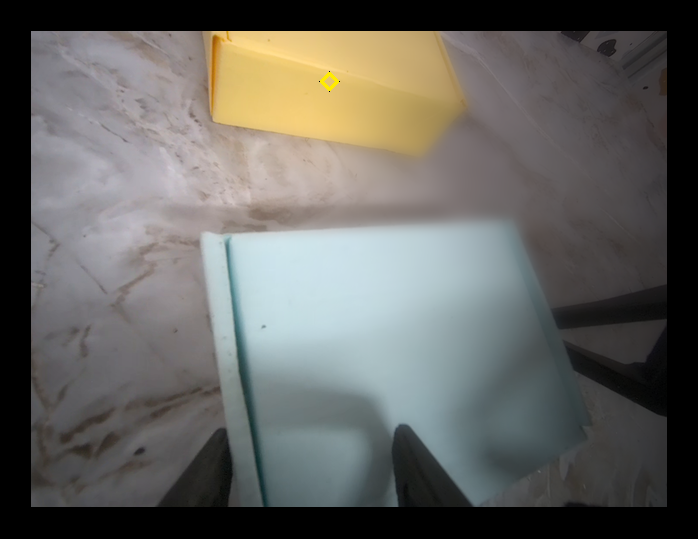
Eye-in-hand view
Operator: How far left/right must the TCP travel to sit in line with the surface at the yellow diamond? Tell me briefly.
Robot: 0.4 inches to the right or so.
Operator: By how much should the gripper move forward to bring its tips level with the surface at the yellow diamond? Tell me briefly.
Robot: Approximately 4.4 inches.
